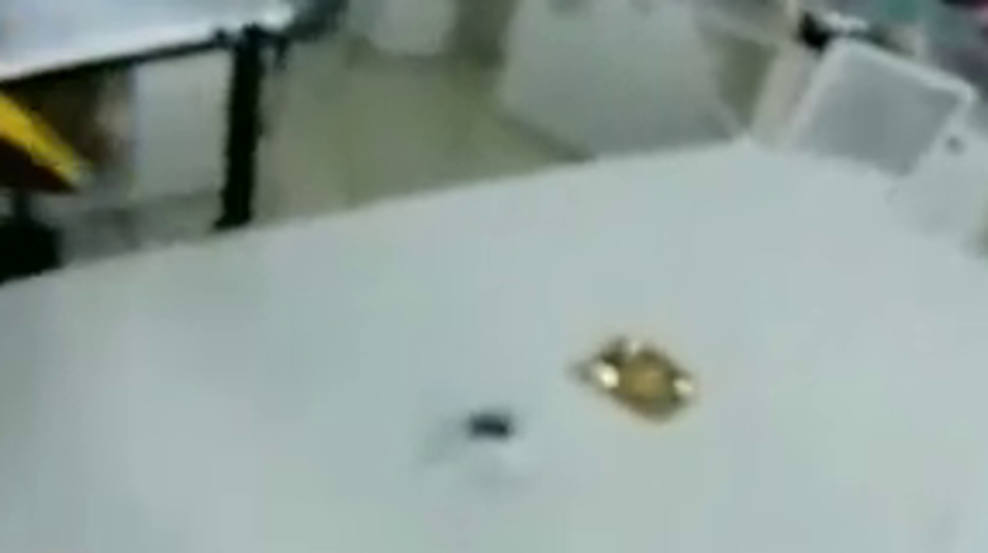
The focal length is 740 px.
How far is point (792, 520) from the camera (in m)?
0.330
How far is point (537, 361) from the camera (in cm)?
41.8
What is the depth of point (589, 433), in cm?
36.8
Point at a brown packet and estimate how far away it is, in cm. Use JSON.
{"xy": [637, 381], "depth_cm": 41.2}
